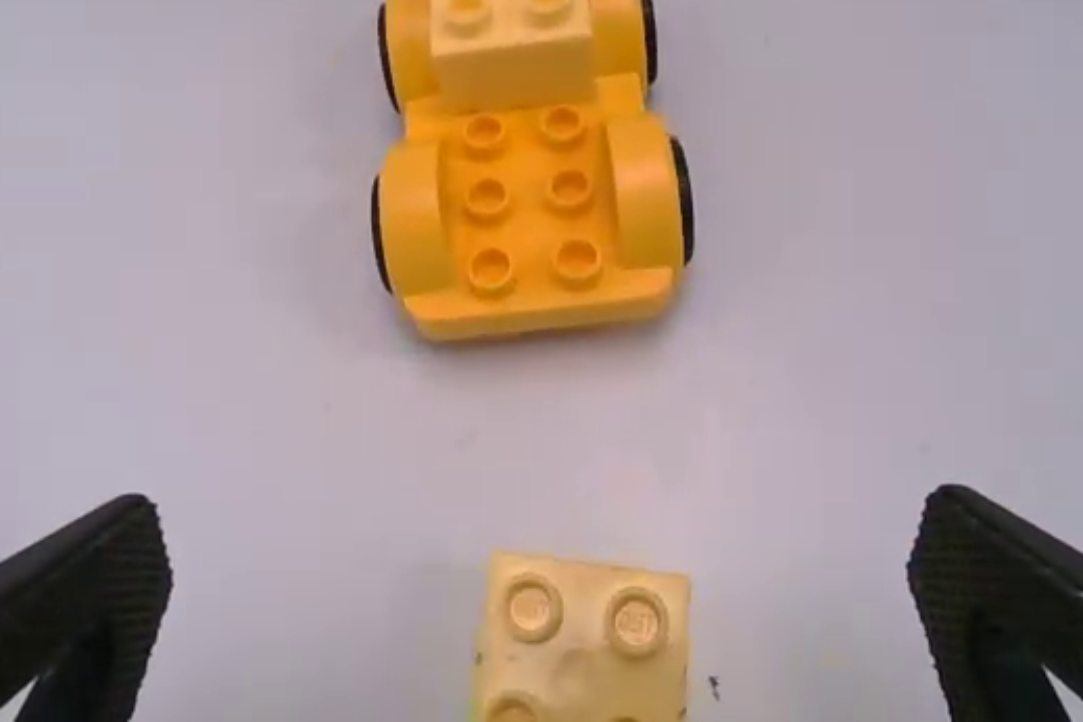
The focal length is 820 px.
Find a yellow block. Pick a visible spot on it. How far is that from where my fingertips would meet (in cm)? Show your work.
Where the fingertips would meet: at (541, 539), depth ≈ 9.5 cm
Yellow block: at (583, 641), depth ≈ 11.8 cm
Forward = object depth − fingertip depth = 11.8 − 9.5 = 2.3 cm
Right of the fingertips ≈ 0.6 cm
Down from the fingertips ≈ 2.3 cm
Straight-line distance = √(forward² + right² + down²) = √(2.3² + 0.6² + 2.3²) = 3.3 cm
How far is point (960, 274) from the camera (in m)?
0.162
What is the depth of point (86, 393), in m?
0.165
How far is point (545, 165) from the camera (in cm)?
15.5
